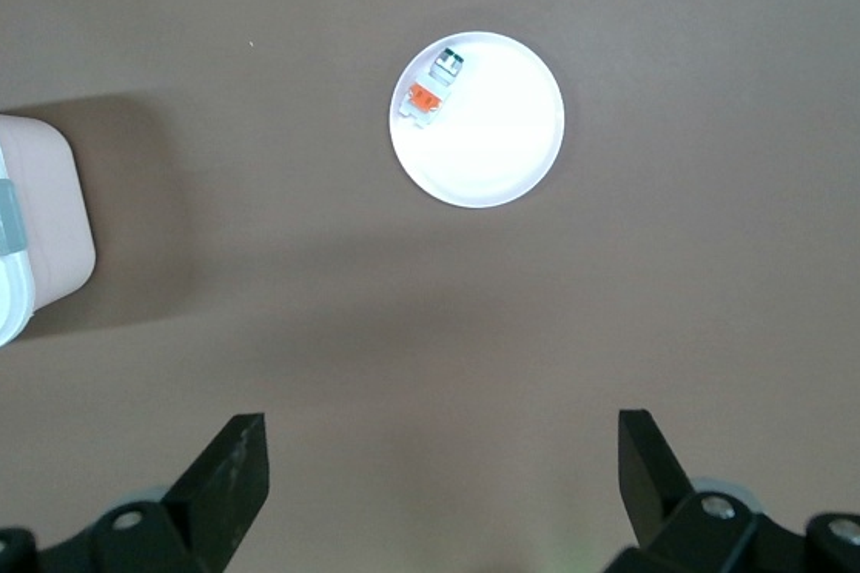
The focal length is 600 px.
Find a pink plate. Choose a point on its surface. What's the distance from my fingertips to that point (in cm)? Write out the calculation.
Where the fingertips would meet: at (443, 422), depth ≈ 16.4 cm
Pink plate: at (503, 140), depth ≈ 64.7 cm
Ahead = object depth − fingertip depth = 64.7 − 16.4 = 48.3 cm
Right of the fingertips ≈ 3.3 cm
Down from the fingertips ≈ -13.0 cm
Total distance = √(ahead² + right² + down²) = √(48.3² + 3.3² + (-13.0)²) = 50.1 cm
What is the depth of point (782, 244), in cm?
65.8
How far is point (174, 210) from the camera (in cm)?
66.5
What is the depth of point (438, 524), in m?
0.705
